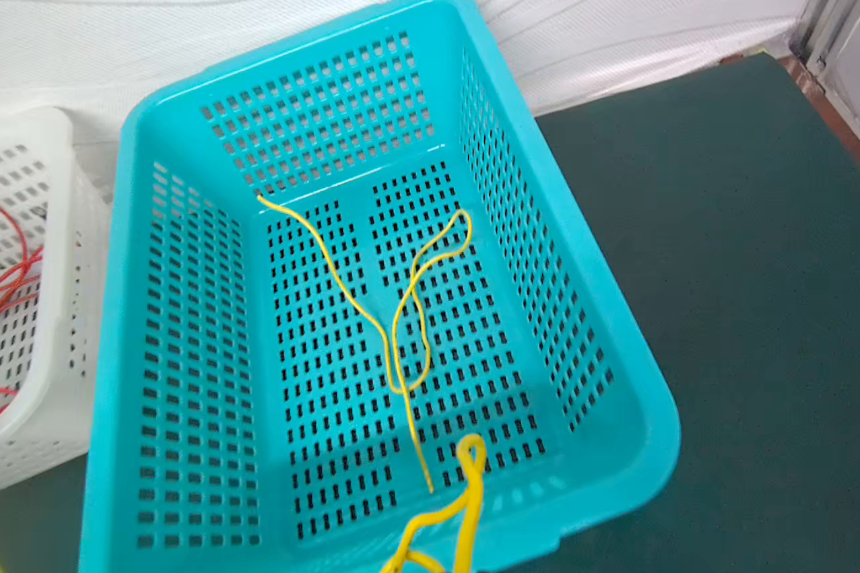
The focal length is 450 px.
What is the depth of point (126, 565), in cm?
20.2
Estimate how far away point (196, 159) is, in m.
0.353
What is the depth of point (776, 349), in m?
0.289
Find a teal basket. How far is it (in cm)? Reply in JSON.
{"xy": [110, 440], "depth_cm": 21.8}
